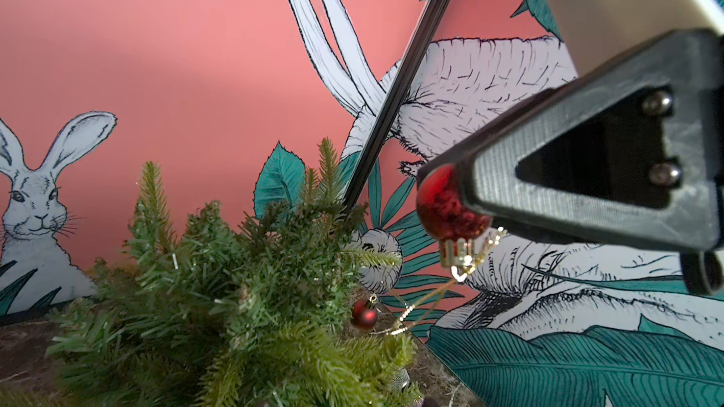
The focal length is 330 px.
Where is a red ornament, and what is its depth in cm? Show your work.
Location: (447, 220)
Opposite edges: (425, 177), (469, 239)
Size in pixels = √((469 − 425)² + (239 − 177)²) = 76 px
Real size ≈ 2.5 cm
Depth = focal length × real size ÷ size in pixels = 330 × 2.5 ÷ 76 = 10.9 cm
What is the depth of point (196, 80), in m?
0.508
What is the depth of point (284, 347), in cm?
16.0
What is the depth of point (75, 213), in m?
0.480
